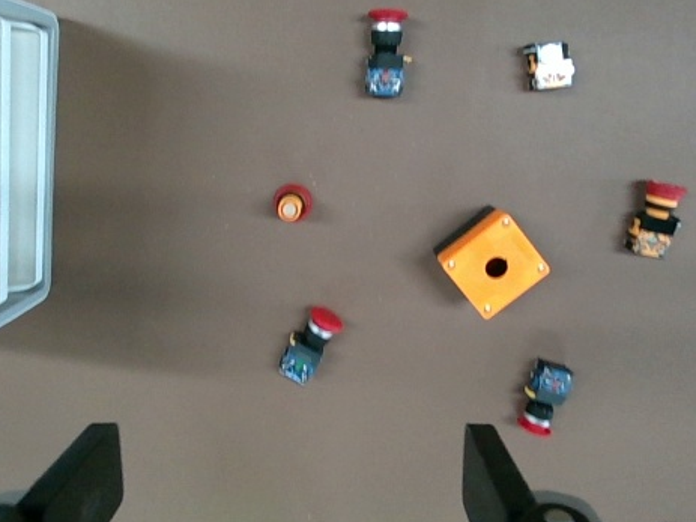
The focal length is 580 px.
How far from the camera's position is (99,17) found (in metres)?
0.549

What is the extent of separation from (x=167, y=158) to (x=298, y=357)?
0.795 ft

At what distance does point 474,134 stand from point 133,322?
1.343 ft

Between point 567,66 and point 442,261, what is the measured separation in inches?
8.49

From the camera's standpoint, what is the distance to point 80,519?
12.8cm

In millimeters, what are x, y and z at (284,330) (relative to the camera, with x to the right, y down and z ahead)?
(-68, 74, 631)

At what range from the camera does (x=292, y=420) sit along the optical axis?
25.90 inches

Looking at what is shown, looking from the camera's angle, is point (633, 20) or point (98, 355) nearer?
point (633, 20)

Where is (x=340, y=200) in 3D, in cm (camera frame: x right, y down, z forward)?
(-0.8, -6.2, 59.7)

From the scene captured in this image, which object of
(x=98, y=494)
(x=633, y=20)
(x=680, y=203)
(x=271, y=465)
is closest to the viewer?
(x=98, y=494)

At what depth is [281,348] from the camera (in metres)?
0.636

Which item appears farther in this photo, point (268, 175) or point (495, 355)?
point (495, 355)

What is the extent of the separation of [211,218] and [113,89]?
6.23 inches

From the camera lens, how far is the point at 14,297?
555 mm

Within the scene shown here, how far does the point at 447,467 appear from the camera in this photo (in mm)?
676

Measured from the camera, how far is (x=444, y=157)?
588 millimetres

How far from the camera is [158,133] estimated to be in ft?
1.893

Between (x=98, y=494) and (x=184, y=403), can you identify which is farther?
(x=184, y=403)

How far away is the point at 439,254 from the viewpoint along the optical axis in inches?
22.41

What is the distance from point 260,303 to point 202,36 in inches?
10.81

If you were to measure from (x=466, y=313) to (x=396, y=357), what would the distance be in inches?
3.54

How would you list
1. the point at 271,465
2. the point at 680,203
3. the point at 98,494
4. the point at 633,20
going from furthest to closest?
the point at 271,465 → the point at 680,203 → the point at 633,20 → the point at 98,494

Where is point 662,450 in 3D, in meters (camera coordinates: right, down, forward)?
(0.361, 0.217, 0.675)
